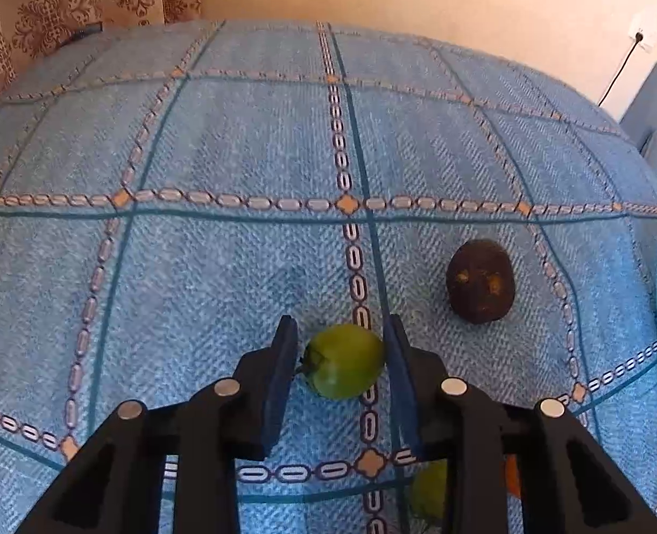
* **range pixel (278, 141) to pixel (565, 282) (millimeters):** 202
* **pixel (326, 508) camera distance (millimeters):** 105
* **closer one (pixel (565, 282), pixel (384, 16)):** pixel (565, 282)
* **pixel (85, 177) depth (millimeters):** 155
